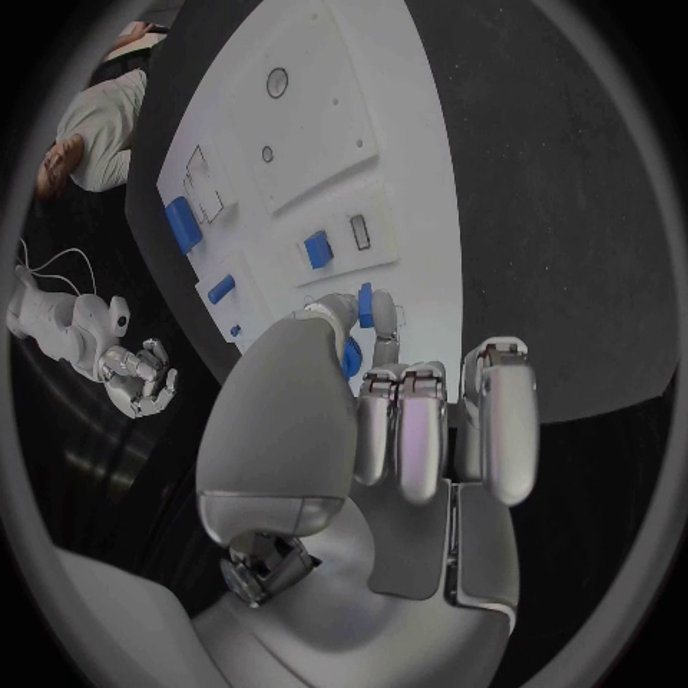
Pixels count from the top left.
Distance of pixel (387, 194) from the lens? approx. 0.13 m
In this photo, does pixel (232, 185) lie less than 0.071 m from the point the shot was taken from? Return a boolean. false
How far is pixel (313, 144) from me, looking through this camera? approx. 0.12 m
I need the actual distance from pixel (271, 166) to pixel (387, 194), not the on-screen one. approx. 0.10 m
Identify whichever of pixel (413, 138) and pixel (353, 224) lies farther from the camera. pixel (353, 224)
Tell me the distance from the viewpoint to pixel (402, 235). approx. 0.14 m
